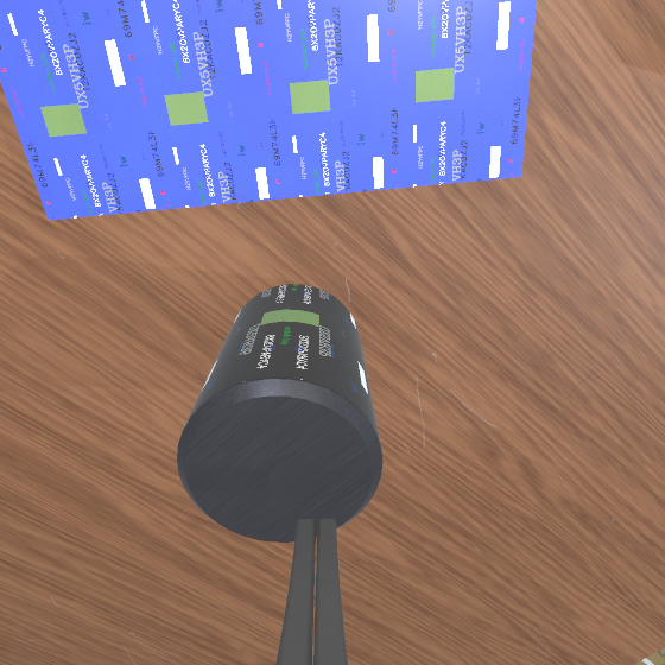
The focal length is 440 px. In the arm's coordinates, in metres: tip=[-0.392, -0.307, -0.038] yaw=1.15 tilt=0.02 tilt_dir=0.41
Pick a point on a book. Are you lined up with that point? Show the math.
Book: at (261, 97)
Where the gripper would land: (317, 485)
Gap right in the picture ≈ -0.024 m
Gap up in the picture ≈ 0.129 m
Picture right, in the arm's axes = (cos(yaw), sin(yaw)) = (cos(1.15), sin(1.15)) = (0.408, 0.913)
Picture up, in the arm's axes = (-sin(yaw), cos(yaw)) = (-0.913, 0.408)
Move = gap right * picture right + gap up * picture up = -0.024 * (0.408, 0.913) + 0.129 * (-0.913, 0.408) = (-0.128, 0.031) m
New position = tip + move = (-0.392, -0.307) + (-0.128, 0.031) = (-0.520, -0.276) m
Distance to move = sqrt((-0.128)^2 + 0.031^2) = 0.132 m
Lined up (within 0.02 m)? 0.132 >= 0.02, so no
